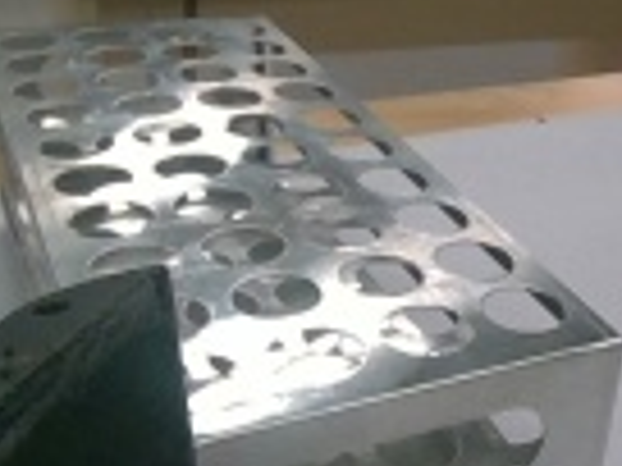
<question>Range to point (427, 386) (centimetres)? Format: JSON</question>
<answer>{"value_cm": 18.9}</answer>
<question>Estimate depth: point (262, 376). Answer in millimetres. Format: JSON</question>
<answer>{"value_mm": 194}</answer>
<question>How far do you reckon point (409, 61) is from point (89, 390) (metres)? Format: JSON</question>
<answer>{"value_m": 1.814}</answer>
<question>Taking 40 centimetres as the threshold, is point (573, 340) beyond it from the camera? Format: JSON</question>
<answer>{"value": false}</answer>
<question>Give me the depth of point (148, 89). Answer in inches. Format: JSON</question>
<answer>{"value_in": 12.9}</answer>
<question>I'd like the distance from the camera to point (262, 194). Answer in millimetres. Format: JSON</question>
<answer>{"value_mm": 264}</answer>
